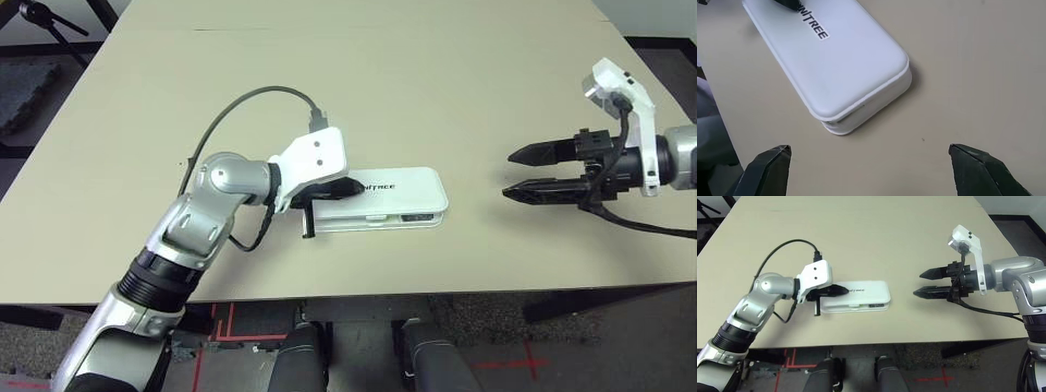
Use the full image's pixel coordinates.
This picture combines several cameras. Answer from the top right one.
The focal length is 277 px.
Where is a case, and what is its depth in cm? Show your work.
Pixel: (848, 62)
Opposite edges: (783, 69), (864, 9)
Apparent size = √((864 - 783)² + (69 - 9)²) = 101 px
Actual size ≈ 8.8 cm
Depth = focal length · actual size / apparent size = 277 · 8.8 / 101 = 24.1 cm
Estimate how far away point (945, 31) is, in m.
0.234
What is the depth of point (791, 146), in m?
0.239
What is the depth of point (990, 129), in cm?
19.7
